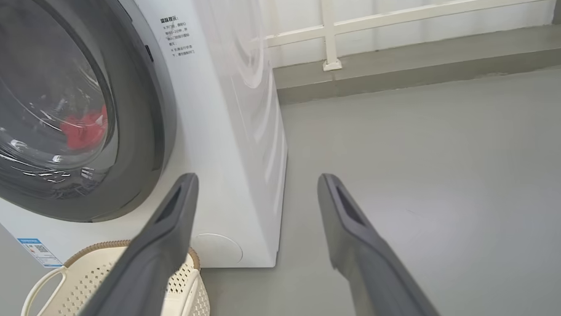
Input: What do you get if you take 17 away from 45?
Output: Taking 17 away from 45 leaves 28.
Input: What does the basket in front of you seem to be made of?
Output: Plastic
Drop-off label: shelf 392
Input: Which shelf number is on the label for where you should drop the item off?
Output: The label says shelf 392.
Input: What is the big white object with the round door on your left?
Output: A front-loading washing machine
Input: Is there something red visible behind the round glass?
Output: Yes, there is.
Input: How much farther from the viewer is the surface at column 456, row 68 than the surface at column 220, row 1? Roughly is fine.
Output: About 755 mm.
